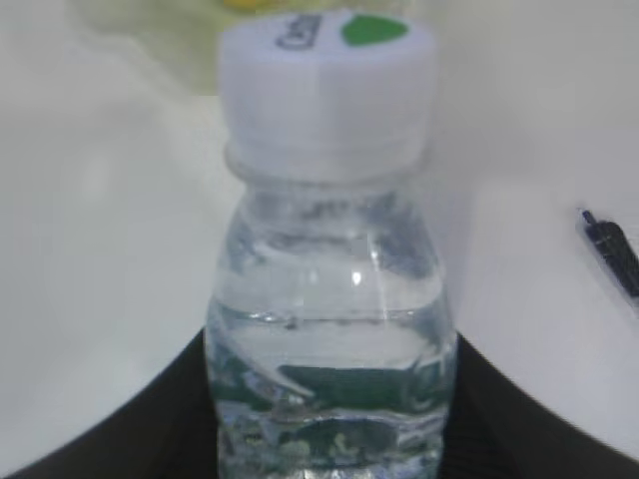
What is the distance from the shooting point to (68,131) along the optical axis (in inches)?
12.00

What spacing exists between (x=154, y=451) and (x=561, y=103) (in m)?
0.28

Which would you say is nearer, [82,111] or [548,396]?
[548,396]

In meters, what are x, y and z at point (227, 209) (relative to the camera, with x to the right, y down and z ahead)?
(-0.055, -0.009, 0.292)

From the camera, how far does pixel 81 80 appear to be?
1.008ft

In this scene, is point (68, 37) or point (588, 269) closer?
point (588, 269)

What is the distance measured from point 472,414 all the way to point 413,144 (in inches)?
9.17

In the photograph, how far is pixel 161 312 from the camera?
28.8 centimetres

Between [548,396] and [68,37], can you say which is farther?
[68,37]

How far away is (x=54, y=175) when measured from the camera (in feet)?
0.99

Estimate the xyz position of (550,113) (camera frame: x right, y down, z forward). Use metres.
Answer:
(0.131, -0.063, 0.281)

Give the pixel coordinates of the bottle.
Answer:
[329, 299]

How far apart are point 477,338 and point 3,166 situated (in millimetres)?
301

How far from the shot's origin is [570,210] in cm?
27.5

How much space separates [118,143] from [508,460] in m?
0.29

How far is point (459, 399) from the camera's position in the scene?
0.285ft

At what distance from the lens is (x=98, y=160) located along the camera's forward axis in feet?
0.99

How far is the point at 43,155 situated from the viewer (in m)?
0.30
